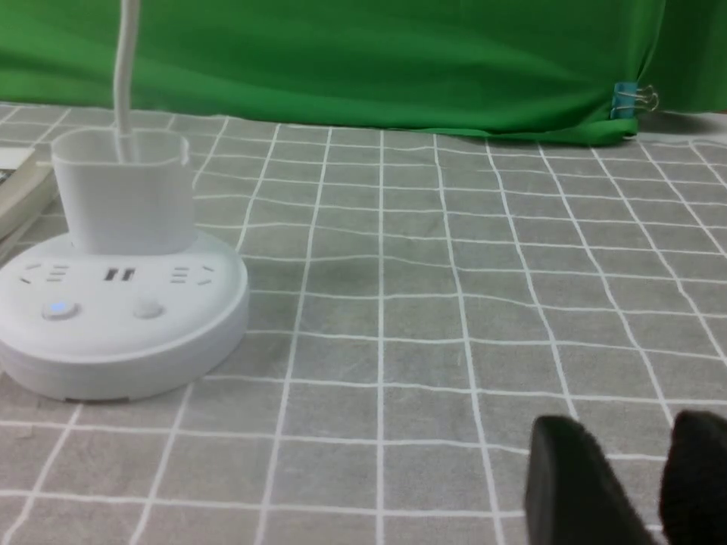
The surface at column 208, row 88 lies at roughly 673 mm from the camera.
The photo places the surface at column 241, row 59 at a depth of 667 mm.
The range from the camera to the surface at column 14, row 228 is 444 mm.
The surface at column 646, row 458 is at a depth of 323 mm.
